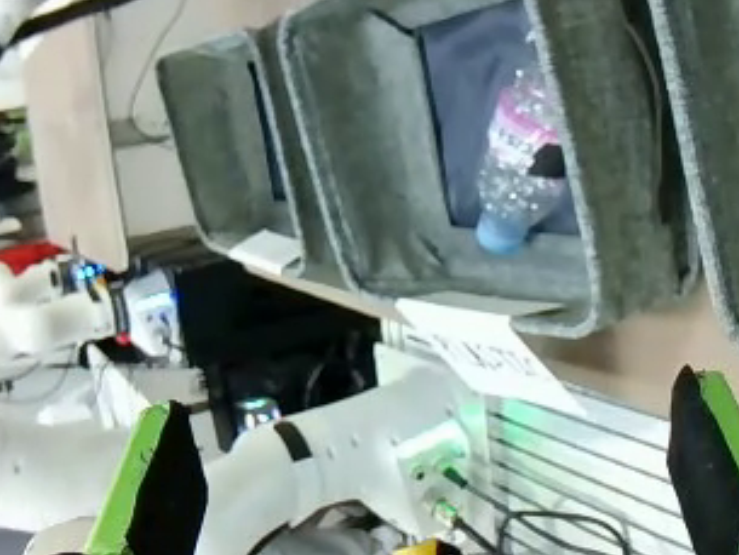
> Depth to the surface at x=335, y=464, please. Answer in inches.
The depth is 37.8 inches.
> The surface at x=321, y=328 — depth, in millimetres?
Roughly 2346 millimetres.
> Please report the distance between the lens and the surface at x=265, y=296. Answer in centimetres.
About 214.6 centimetres.
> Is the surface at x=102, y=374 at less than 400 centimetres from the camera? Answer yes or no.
yes
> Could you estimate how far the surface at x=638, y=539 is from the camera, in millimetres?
It's about 775 millimetres away.
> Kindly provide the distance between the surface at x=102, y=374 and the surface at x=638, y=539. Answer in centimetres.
My estimate is 210.4 centimetres.
